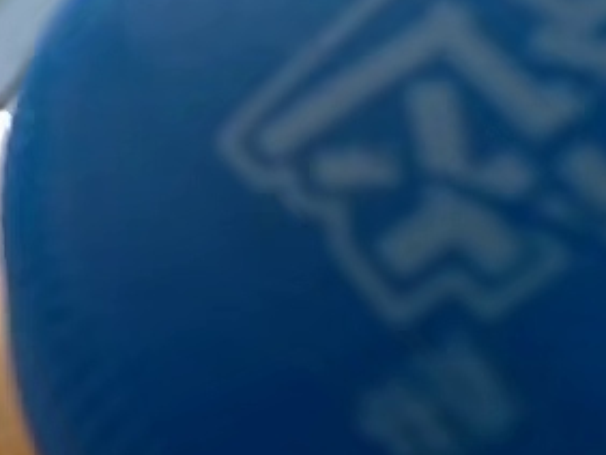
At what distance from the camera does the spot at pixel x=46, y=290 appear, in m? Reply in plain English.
The spot at pixel x=46, y=290 lies at roughly 0.059 metres from the camera.
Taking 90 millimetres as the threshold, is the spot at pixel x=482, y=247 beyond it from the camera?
nope
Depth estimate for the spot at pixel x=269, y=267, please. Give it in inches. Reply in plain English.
From the viewpoint of this photo, the spot at pixel x=269, y=267 is 2.2 inches away.
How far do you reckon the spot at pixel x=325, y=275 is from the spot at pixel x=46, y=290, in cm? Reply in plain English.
The spot at pixel x=325, y=275 and the spot at pixel x=46, y=290 are 2.0 centimetres apart.
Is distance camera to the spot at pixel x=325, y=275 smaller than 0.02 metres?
nope
